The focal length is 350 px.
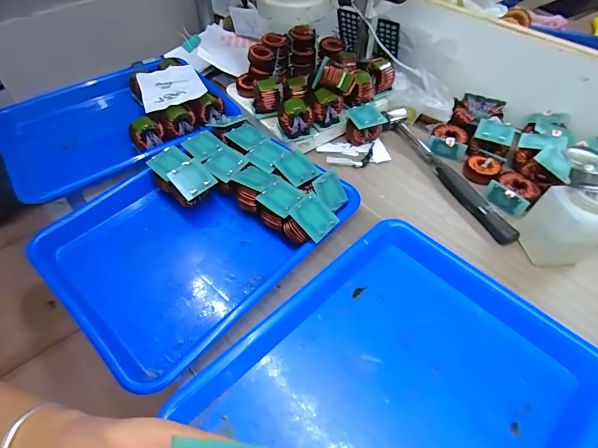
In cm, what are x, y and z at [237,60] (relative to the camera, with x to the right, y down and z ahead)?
(-11.1, -29.3, 62.9)

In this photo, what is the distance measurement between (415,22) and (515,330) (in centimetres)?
51.1

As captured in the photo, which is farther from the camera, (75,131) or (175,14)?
(175,14)

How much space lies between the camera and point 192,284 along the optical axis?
1.279 feet

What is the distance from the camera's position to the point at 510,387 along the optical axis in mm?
334

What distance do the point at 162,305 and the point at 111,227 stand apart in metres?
0.143

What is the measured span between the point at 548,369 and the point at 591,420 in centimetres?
4.4

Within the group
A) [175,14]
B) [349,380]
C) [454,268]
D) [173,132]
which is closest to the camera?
[349,380]

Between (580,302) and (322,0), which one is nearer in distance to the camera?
(580,302)

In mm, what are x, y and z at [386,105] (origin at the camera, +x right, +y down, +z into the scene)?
(140, -195, 592)

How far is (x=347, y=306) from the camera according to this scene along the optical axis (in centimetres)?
37.7

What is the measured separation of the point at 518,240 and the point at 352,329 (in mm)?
238

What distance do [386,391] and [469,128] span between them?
40.2cm

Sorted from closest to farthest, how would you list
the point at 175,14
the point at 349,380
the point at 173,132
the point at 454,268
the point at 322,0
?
the point at 349,380, the point at 454,268, the point at 322,0, the point at 173,132, the point at 175,14

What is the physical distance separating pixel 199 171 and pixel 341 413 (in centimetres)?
31.3

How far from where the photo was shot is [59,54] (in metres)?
0.662

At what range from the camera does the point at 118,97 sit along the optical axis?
2.047 feet

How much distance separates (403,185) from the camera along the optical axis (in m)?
0.508

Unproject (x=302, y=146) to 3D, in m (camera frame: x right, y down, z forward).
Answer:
(0.003, -0.114, 0.525)

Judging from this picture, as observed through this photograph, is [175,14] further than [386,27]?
Yes

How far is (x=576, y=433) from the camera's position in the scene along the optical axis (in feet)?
0.981

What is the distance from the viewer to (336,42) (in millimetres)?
631

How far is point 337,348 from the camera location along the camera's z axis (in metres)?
0.351
